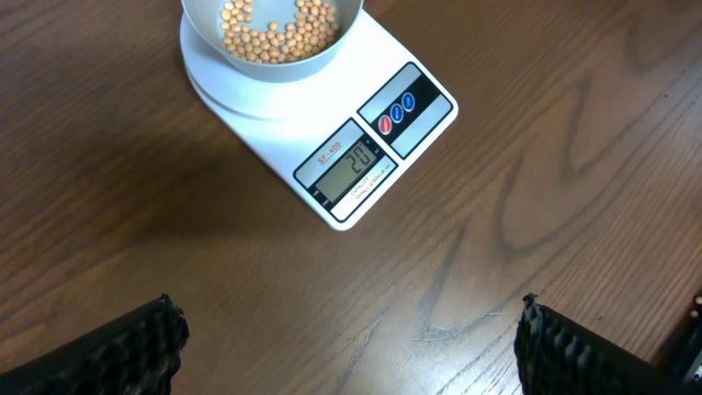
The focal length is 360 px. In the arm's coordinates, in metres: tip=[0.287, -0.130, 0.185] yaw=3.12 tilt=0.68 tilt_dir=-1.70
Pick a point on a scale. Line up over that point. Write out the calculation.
Scale: at (340, 126)
Spot straight below the gripper: (330, 292)
Offset right in the image: about 0.004 m
Offset up in the image: about 0.128 m
Image right, in the arm's axes = (cos(yaw), sin(yaw)) = (cos(3.12), sin(3.12)) = (-1.000, 0.022)
Image up, in the arm's axes = (-sin(yaw), cos(yaw)) = (-0.022, -1.000)
Move = offset right * image right + offset up * image up = 0.004 * (-1.000, 0.022) + 0.128 * (-0.022, -1.000) = (-0.007, -0.128) m
Goal = tip + move = (0.287, -0.130) + (-0.007, -0.128) = (0.280, -0.258) m
Length of the move = sqrt((-0.007)^2 + (-0.128)^2) = 0.128 m
Lined up before the move (within 0.02 m)? 0.128 >= 0.02, so no
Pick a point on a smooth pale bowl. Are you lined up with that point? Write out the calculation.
Smooth pale bowl: at (303, 70)
Spot straight below the gripper: (330, 292)
Offset right in the image: about -0.024 m
Offset up in the image: about 0.147 m
Image right, in the arm's axes = (cos(yaw), sin(yaw)) = (cos(3.12), sin(3.12)) = (-1.000, 0.022)
Image up, in the arm's axes = (-sin(yaw), cos(yaw)) = (-0.022, -1.000)
Move = offset right * image right + offset up * image up = -0.024 * (-1.000, 0.022) + 0.147 * (-0.022, -1.000) = (0.021, -0.148) m
Goal = tip + move = (0.287, -0.130) + (0.021, -0.148) = (0.308, -0.278) m
Length of the move = sqrt(0.021^2 + (-0.148)^2) = 0.149 m
Lined up (within 0.02 m)? 0.149 >= 0.02, so no
